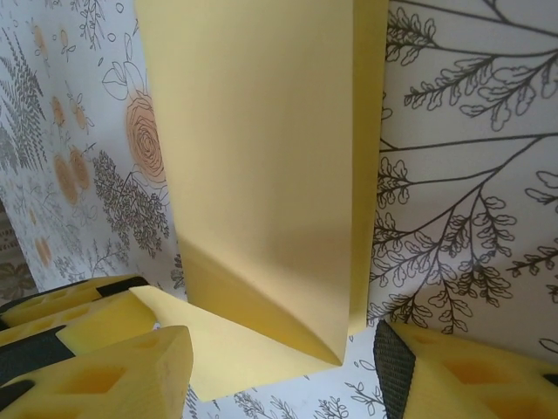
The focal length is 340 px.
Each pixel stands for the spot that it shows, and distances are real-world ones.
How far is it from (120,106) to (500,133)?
0.516 ft

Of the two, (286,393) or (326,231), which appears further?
(286,393)

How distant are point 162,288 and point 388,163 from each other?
15.6 cm

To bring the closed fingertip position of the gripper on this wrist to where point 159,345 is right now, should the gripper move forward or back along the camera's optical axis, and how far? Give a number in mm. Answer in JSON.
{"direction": "back", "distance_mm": 17}

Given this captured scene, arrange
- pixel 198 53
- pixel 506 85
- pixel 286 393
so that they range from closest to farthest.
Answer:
pixel 506 85
pixel 198 53
pixel 286 393

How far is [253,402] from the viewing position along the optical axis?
0.160 metres

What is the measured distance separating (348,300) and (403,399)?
2.6 cm

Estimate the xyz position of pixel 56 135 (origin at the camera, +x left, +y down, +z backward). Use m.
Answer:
(0.162, -0.053, -0.242)

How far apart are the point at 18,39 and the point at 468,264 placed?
30.4cm

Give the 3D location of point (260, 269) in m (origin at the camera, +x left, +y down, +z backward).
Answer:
(0.007, 0.020, -0.112)

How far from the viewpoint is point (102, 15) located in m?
0.148

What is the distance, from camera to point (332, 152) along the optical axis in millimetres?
81

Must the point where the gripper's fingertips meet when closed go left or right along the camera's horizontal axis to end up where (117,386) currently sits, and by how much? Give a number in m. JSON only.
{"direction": "left", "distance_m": 0.031}

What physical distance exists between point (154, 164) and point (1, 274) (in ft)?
1.976

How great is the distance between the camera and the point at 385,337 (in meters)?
0.085

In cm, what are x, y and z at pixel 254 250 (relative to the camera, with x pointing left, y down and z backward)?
(0.9, 1.3, -11.2)

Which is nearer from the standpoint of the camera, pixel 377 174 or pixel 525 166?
pixel 525 166

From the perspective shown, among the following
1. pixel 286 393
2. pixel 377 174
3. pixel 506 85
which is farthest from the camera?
pixel 286 393

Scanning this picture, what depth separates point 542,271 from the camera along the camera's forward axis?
0.065 meters

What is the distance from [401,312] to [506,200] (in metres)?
0.040

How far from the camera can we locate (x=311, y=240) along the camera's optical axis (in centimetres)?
9.3

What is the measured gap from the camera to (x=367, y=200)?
0.083m

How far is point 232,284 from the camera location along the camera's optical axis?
127mm

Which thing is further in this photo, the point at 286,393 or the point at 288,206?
the point at 286,393

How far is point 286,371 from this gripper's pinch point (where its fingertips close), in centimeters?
3.4

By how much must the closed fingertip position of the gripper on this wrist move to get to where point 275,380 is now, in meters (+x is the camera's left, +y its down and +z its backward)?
(0.004, 0.027, -0.032)

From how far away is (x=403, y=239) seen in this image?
0.083 meters
